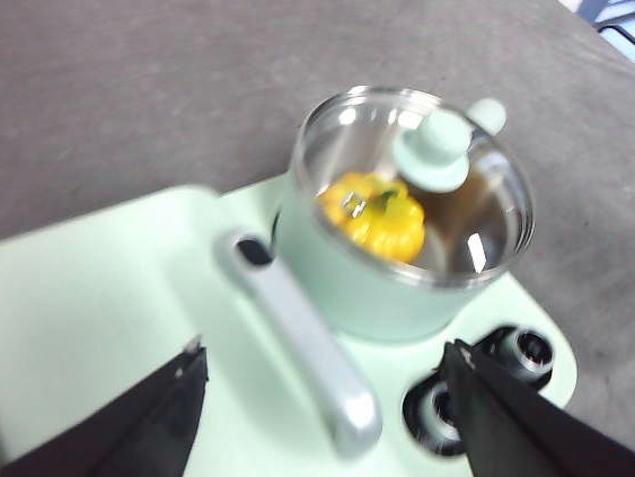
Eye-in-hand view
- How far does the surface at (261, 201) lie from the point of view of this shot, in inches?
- 15.2 in
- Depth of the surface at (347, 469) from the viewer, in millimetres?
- 265 mm
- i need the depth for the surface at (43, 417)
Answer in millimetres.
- 247 mm
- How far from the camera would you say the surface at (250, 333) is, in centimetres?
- 29.4 cm
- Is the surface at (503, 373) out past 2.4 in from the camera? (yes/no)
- Yes
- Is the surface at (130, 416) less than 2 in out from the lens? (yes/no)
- No
